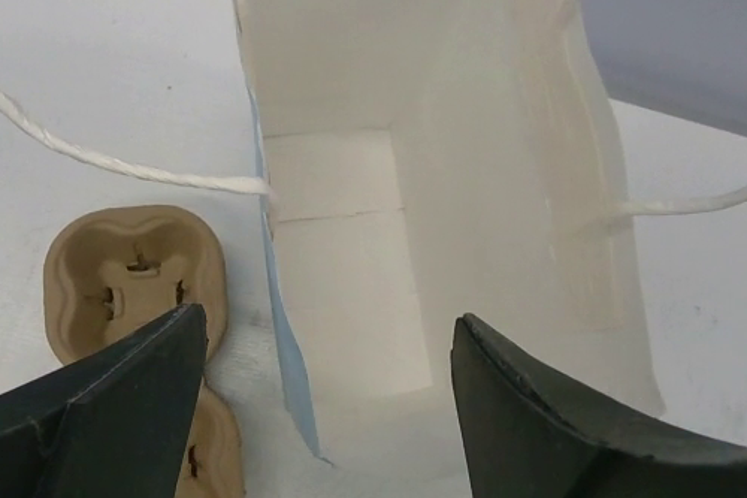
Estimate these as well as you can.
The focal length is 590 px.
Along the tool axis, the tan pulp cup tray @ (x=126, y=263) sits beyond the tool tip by 163 mm.
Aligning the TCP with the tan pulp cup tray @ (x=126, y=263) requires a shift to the left.
